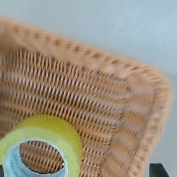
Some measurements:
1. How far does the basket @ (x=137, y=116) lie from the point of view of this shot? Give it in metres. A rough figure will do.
0.29 metres.
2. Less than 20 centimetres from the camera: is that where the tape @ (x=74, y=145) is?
No.
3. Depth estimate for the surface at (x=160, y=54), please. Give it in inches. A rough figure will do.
12 inches.
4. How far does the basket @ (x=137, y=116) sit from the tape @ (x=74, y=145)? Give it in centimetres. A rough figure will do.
9 centimetres.
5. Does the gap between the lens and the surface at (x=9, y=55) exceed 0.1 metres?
Yes.
